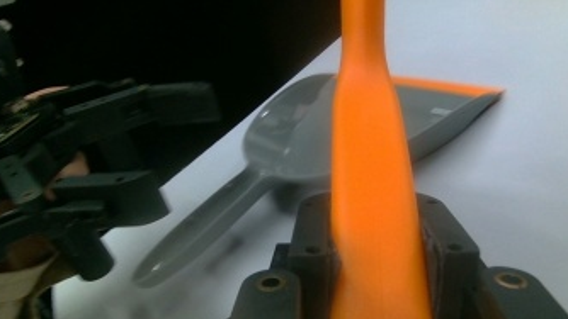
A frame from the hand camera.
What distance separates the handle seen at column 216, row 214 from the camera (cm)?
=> about 23.4 centimetres
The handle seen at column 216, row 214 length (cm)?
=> about 10.1 centimetres
